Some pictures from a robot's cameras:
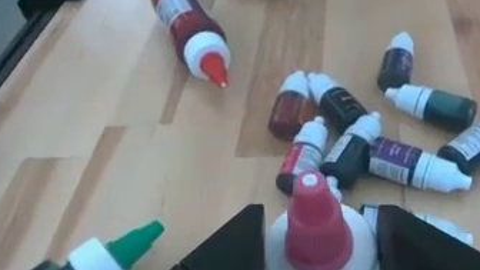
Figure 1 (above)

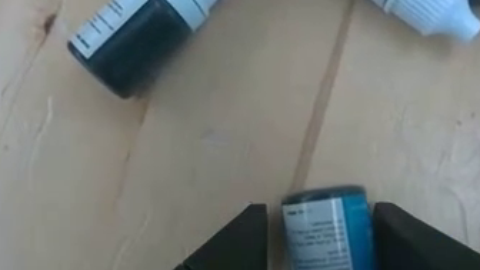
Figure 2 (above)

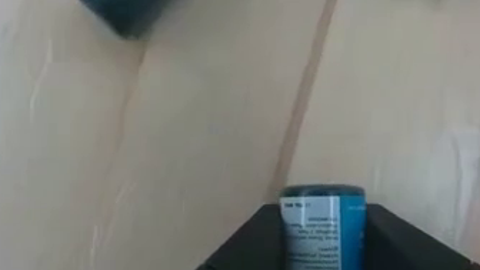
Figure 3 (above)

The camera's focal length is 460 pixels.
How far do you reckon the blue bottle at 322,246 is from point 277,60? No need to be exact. Estimated: 0.05 metres.
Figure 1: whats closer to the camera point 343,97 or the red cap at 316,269 It's the red cap at 316,269.
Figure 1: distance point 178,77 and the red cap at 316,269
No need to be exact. roughly 0.23 metres
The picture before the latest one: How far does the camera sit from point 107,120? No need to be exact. 0.12 metres.
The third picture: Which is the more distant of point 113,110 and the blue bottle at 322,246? I think point 113,110.
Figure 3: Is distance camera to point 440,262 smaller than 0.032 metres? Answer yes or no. No.
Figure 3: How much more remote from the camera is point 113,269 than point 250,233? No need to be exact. Something like 0.03 metres.
